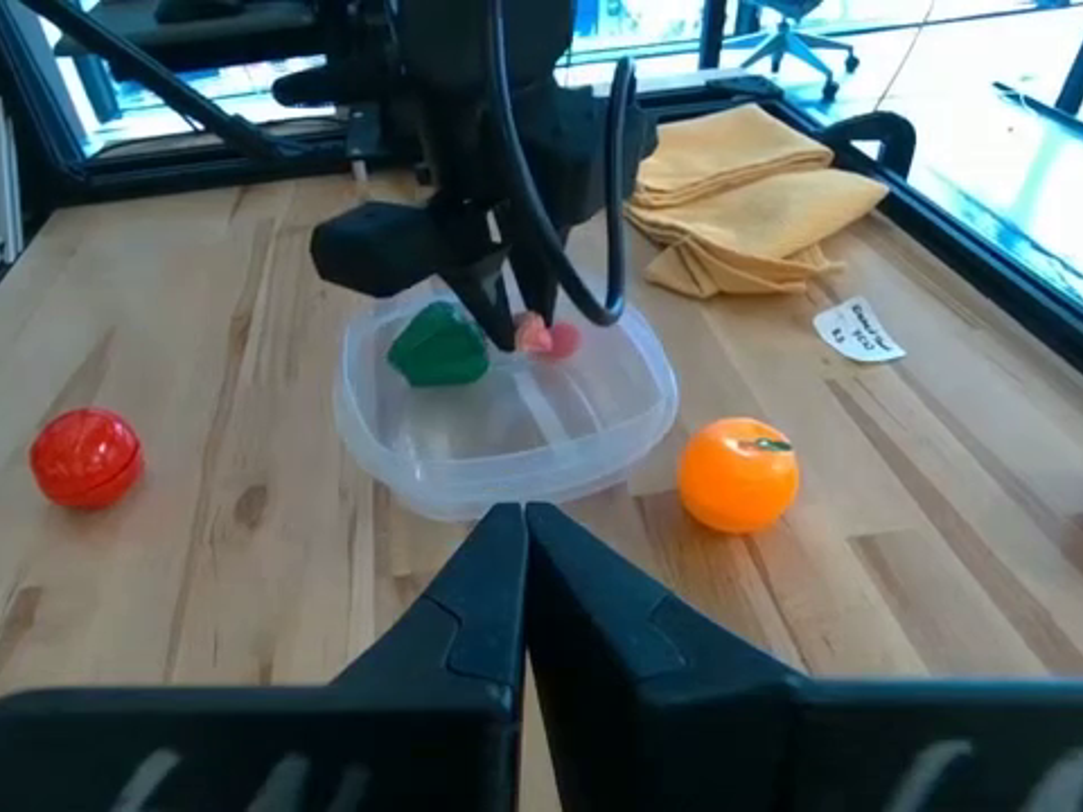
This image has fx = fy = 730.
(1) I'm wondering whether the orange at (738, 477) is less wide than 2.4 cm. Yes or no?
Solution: no
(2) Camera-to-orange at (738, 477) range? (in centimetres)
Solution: 32.5 cm
